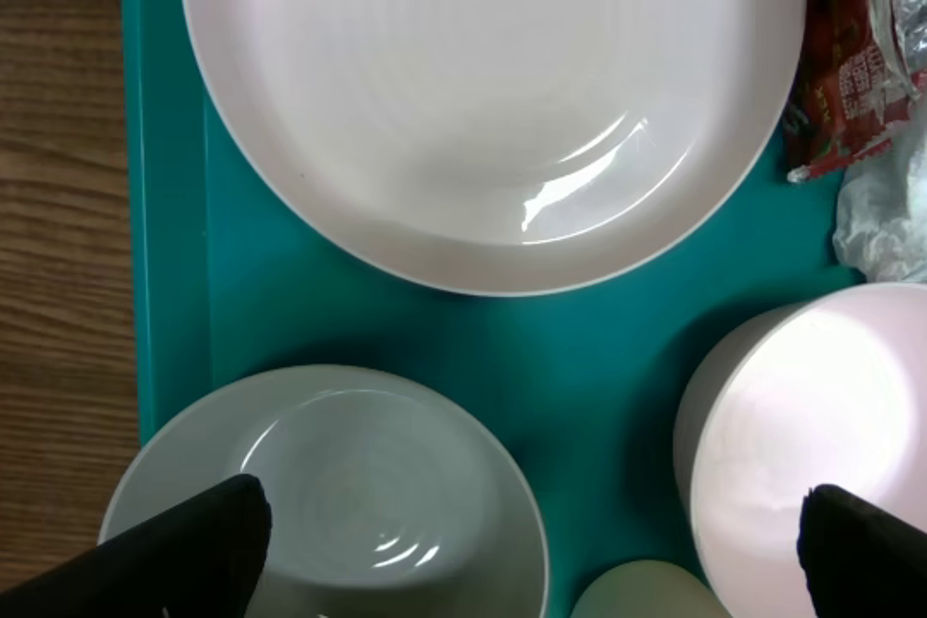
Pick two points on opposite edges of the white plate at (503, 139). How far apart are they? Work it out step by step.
Real span ≈ 15.8 cm
Edge pixels: (241, 147), (761, 147)
Apparent span = 761 - 241 = 520 px
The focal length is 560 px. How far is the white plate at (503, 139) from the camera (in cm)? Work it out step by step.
Depth = focal length · real span / apparent span = 560 · 15.8 / 520 = 17.0 cm
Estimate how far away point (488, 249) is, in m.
0.188
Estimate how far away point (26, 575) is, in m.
0.190
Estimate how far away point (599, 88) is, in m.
0.187
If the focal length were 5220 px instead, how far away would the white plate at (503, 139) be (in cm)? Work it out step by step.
Depth = focal length · real span / apparent span = 5220 · 15.8 / 520 = 158.6 cm
